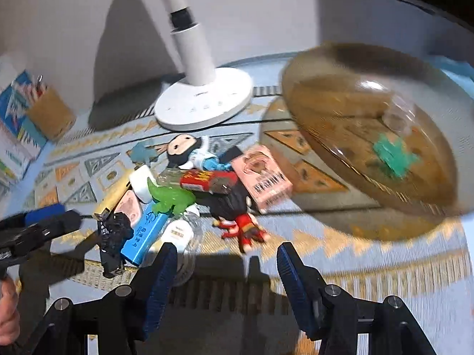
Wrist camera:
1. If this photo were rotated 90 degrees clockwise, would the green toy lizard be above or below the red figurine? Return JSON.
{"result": "above"}
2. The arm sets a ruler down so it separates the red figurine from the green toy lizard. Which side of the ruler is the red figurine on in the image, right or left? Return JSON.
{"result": "right"}
